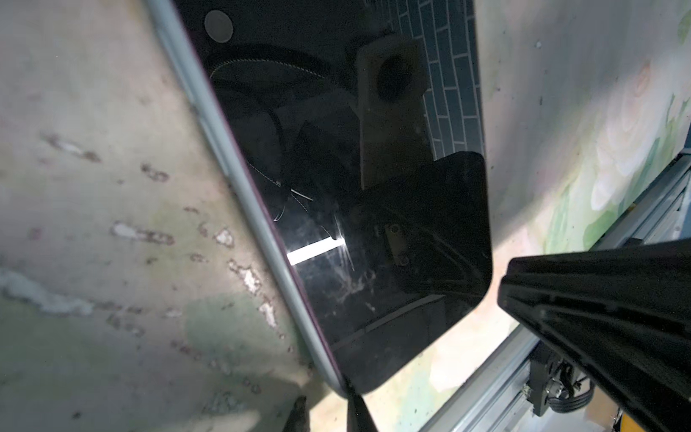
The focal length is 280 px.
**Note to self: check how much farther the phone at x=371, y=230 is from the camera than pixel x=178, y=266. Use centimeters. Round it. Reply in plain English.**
Along the optical axis, the phone at x=371, y=230 is offset behind pixel x=178, y=266 by 3 centimeters.

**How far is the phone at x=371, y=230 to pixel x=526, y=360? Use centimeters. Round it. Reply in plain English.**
The segment joining the phone at x=371, y=230 and pixel x=526, y=360 has a length of 20 centimeters.

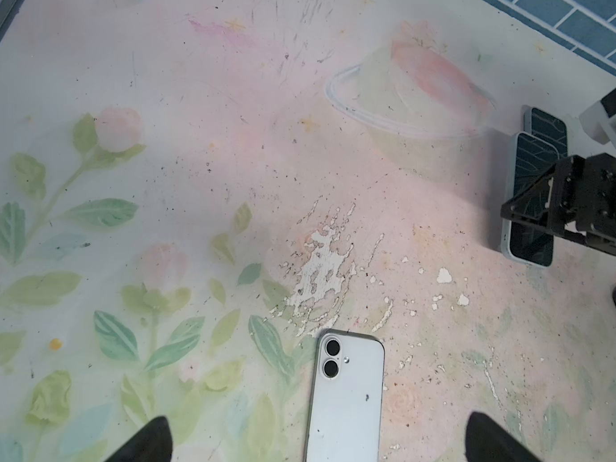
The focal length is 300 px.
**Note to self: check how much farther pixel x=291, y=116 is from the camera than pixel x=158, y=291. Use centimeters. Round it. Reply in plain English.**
Along the optical axis, pixel x=291, y=116 is offset behind pixel x=158, y=291 by 9 centimeters.

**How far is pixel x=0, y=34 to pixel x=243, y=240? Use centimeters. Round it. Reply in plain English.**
The segment joining pixel x=0, y=34 and pixel x=243, y=240 has a length of 29 centimeters.

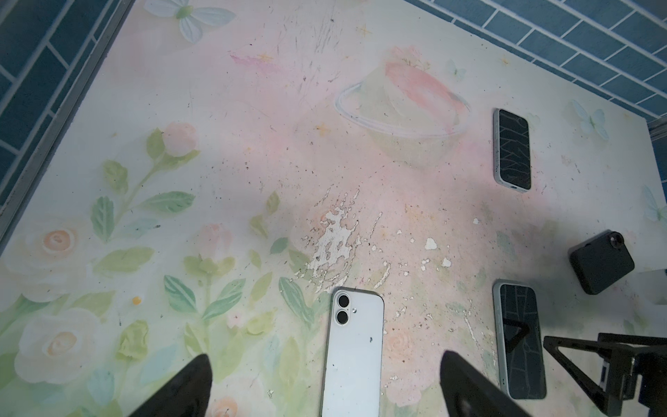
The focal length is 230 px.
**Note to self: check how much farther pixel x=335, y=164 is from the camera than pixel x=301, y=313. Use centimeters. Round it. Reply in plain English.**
Along the optical axis, pixel x=335, y=164 is offset behind pixel x=301, y=313 by 6 centimeters.

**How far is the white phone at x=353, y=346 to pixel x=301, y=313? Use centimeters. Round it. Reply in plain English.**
The segment joining the white phone at x=353, y=346 and pixel x=301, y=313 has a length of 7 centimeters.

